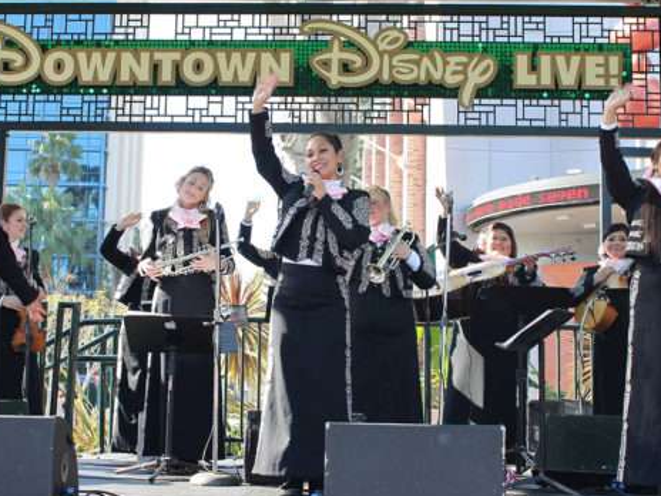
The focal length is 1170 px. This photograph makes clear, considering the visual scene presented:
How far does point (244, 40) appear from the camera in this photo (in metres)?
8.76

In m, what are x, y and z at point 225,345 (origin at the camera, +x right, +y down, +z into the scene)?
(-0.66, 0.62, 7.35)

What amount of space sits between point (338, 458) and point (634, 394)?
2068mm

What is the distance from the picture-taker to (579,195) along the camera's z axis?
60.0ft

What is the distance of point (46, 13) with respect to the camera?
8821mm

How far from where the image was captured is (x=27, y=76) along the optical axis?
870 cm

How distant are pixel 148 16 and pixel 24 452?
4.54 m

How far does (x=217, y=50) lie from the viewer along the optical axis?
873 centimetres

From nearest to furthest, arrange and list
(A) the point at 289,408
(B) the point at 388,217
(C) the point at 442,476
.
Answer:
(C) the point at 442,476
(A) the point at 289,408
(B) the point at 388,217

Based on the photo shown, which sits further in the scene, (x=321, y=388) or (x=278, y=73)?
(x=278, y=73)

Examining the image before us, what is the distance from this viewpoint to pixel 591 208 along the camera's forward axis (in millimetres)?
18828

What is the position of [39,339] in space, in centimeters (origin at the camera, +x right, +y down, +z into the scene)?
(-212, 67, 845)

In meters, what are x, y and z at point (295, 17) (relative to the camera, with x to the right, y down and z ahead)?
(-0.26, -1.74, 8.81)

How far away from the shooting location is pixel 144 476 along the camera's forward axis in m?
7.76

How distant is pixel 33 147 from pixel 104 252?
229 ft

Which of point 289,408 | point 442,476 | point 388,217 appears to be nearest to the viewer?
point 442,476

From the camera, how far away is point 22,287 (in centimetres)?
623

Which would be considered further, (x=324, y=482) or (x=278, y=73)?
(x=278, y=73)

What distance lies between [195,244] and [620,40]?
3600mm

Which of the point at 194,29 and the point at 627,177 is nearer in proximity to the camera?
the point at 627,177

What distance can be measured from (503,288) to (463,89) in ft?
6.43

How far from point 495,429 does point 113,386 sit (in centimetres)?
615

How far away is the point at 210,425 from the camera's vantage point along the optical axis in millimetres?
8420
